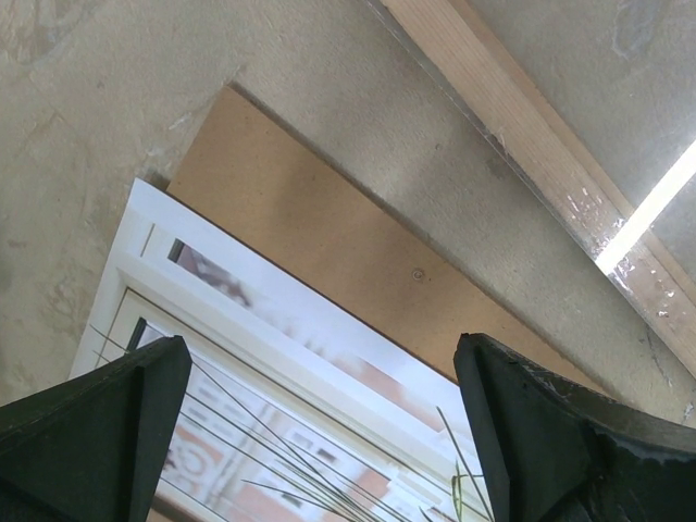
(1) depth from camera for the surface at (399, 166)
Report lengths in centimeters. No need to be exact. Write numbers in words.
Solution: eighteen centimetres
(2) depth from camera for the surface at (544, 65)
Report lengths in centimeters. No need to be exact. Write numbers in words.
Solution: sixteen centimetres
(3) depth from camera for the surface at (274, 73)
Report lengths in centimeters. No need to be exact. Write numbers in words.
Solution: eighteen centimetres
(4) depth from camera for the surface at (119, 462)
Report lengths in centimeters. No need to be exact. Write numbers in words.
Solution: ten centimetres
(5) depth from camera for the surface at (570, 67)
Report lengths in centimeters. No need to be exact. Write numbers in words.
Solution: fifteen centimetres
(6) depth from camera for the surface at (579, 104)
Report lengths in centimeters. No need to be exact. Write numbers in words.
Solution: sixteen centimetres
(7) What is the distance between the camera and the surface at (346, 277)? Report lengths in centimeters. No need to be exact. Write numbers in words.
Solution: twenty centimetres
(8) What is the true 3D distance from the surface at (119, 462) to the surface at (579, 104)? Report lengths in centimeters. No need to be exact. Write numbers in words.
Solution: seventeen centimetres
